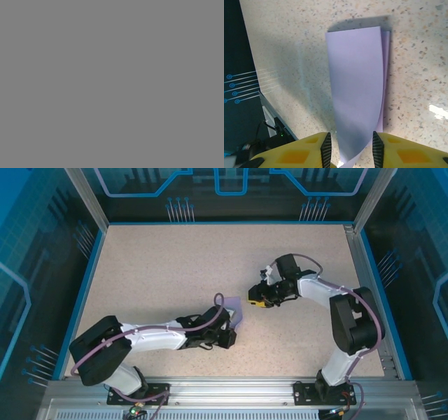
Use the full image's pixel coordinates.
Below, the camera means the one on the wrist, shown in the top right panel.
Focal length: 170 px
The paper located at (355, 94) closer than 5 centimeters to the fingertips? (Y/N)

N.

